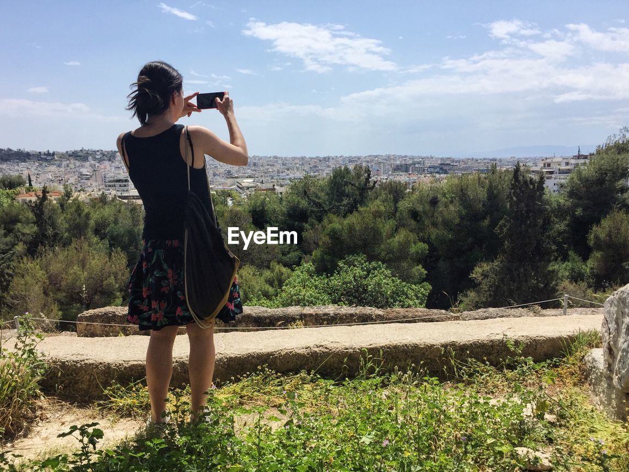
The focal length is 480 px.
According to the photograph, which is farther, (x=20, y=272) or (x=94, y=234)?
(x=94, y=234)

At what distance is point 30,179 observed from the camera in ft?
152

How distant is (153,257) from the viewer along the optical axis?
2.03 meters

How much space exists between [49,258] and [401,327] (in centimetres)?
1733

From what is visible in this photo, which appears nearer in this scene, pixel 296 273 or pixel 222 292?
pixel 222 292

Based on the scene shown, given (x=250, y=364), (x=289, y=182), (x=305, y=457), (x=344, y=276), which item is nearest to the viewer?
(x=305, y=457)

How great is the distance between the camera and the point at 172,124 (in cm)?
202

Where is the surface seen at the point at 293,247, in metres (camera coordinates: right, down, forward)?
(-0.92, 0.52, 21.10)

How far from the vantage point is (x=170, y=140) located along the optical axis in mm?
1966

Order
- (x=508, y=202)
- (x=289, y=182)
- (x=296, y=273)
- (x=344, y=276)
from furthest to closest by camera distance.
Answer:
(x=289, y=182) → (x=508, y=202) → (x=296, y=273) → (x=344, y=276)

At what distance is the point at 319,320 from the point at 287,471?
2.85 metres

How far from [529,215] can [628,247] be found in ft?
11.8

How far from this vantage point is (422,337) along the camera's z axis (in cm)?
311

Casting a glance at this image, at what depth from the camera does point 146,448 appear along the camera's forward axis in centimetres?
186

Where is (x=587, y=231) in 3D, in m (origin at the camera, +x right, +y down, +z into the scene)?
(11.89, -0.18, 20.86)

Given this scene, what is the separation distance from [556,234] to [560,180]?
207 inches

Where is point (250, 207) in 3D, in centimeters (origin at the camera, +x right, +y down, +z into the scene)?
(-309, -137, 2317)

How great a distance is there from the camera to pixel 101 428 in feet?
7.98

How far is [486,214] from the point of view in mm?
21851

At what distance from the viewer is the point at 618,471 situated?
181 centimetres

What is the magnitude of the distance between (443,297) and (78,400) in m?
19.7

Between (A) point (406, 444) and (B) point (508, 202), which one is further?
(B) point (508, 202)

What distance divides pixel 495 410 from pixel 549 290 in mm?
16434
